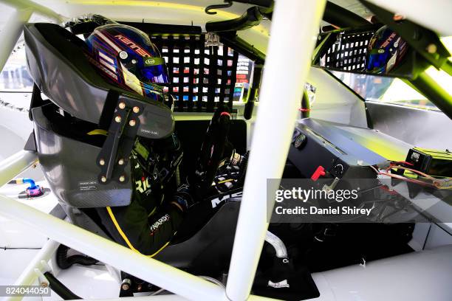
Determine whether the black hose at (72, 259) is located at a distance greater than 100 cm from the camera. Answer yes or no. Yes.
How much deeper does the steering wheel at (212, 151) sit in the image than the driver seated in car at (145, 154)? No need to be exact. 27 cm.
How far is the black racing suit at (148, 198) from the steering wheel at (212, 151)? No need to be exact. 39 cm.
How long would a straight line from the black hose at (72, 259) to the driver seated in car at (145, 154) be? No need to be exact. 77 cm.
